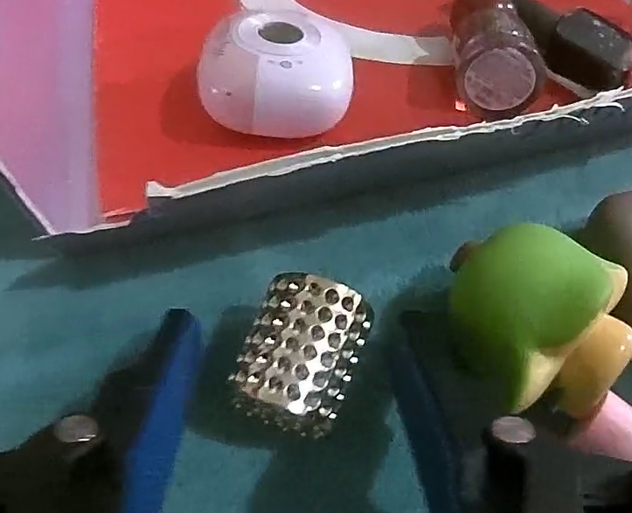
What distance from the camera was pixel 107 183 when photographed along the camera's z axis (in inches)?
5.78

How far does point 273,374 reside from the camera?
0.348ft

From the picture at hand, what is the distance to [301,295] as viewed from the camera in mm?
114

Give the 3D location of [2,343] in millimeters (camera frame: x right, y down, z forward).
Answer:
(-82, 25, 124)

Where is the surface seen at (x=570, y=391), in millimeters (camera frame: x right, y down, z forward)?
(57, 32, 110)

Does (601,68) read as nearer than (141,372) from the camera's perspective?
No

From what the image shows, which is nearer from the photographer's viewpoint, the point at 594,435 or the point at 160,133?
the point at 594,435

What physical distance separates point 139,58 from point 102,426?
5.65 inches

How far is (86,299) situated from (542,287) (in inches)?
4.37

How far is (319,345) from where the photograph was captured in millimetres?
109

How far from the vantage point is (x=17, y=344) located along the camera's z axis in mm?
125

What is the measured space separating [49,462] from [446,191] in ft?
0.42

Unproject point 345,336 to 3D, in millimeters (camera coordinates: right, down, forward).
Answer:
(6, 17, 112)

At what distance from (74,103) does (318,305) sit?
0.363 ft

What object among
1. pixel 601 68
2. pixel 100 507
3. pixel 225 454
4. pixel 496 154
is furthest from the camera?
pixel 601 68

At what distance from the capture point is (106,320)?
131 millimetres

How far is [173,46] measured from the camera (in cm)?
18.3

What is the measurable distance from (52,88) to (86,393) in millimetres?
94

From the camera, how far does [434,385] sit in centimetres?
9.4

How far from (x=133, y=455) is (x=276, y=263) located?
0.249ft

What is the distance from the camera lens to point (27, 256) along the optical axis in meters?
0.14

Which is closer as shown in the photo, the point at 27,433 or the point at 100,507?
the point at 100,507

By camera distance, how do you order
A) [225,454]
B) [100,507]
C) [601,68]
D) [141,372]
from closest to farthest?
[100,507] < [141,372] < [225,454] < [601,68]
